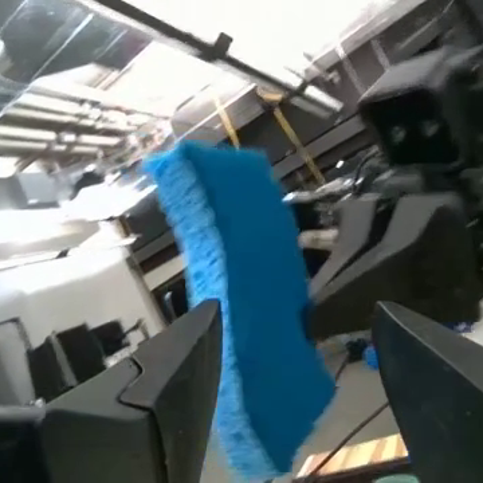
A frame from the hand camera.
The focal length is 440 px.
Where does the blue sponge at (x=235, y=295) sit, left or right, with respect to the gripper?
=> Left
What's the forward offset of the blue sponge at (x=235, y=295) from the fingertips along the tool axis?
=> 2.5 centimetres
